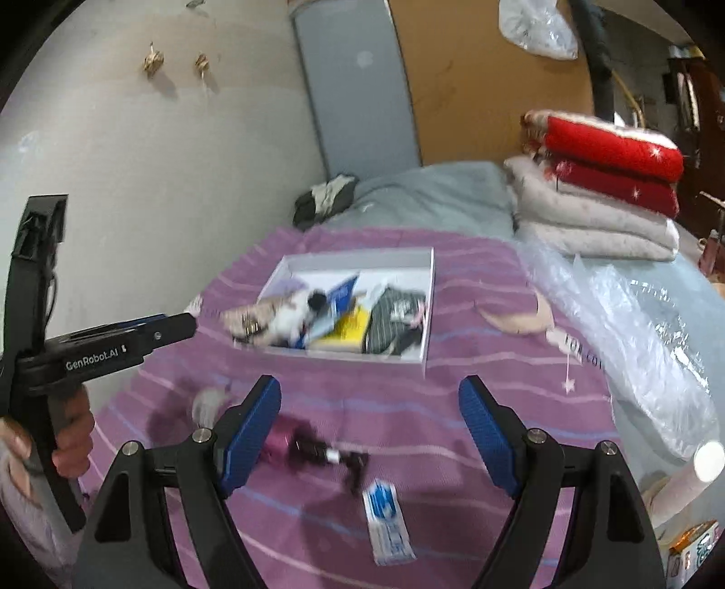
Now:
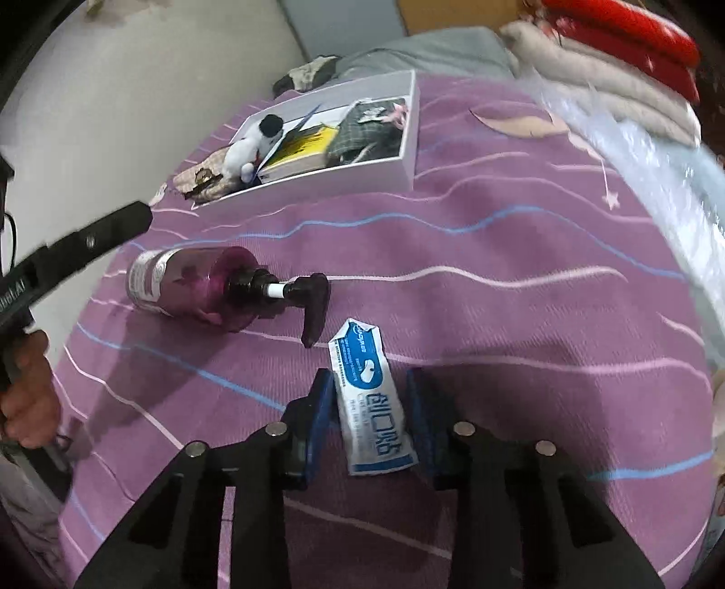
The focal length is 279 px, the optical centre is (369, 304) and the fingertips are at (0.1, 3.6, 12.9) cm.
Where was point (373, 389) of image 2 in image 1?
[390, 521]
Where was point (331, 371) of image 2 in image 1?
[365, 509]
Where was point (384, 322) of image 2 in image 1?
[398, 482]
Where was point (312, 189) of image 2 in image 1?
[349, 367]
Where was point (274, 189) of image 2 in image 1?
[319, 362]
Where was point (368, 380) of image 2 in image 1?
[388, 516]
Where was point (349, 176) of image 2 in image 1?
[379, 366]
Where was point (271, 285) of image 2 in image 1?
[327, 450]
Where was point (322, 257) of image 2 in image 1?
[361, 432]
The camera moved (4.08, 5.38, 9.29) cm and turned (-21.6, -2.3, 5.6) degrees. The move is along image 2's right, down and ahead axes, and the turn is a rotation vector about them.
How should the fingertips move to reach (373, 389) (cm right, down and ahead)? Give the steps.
Same point in image 1: (390, 521)
Lens distortion: too large to triangulate
Estimated depth ≈ 11.0 cm
Right of the camera ≈ 0.2 cm
Down from the camera ≈ 3.5 cm
Offset = (right, down, depth) − fingertips = (0.2, 3.5, 11.0) − (0.1, 3.6, 12.9) = (0.1, -0.1, -1.9) cm
Would the fingertips close on that exact spot? yes
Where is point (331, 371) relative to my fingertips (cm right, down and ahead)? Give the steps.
Same point in image 1: (365, 509)
Lens distortion: too large to triangulate
Estimated depth ≈ 11.6 cm
Right of the camera = (x − centre x) × depth ÷ focal length = (331 − 369) × 11.6 ÷ 279 = -1.6 cm
Down from the camera = (y − centre y) × depth ÷ focal length = (371 − 304) × 11.6 ÷ 279 = 2.8 cm
Offset = (right, down, depth) − fingertips = (-1.6, 2.8, 11.6) − (0.1, 3.6, 12.9) = (-1.7, -0.8, -1.3) cm
Would the fingertips close on that exact spot? maybe
